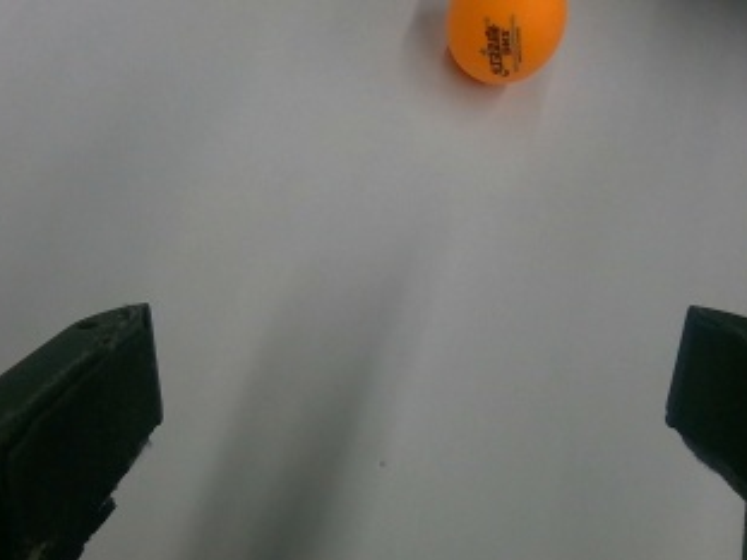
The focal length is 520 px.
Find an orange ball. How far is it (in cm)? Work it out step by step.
Location: (503, 30)
Edge pixels: (450, 42), (558, 42)
Size in pixels = 558 − 450 = 108 px
Physical size ≈ 3.5 cm
Depth = focal length × physical size ÷ size in pixels = 520 × 3.5 ÷ 108 = 16.9 cm
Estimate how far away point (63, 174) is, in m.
0.155
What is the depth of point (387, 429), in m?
0.160
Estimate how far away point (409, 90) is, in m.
0.189
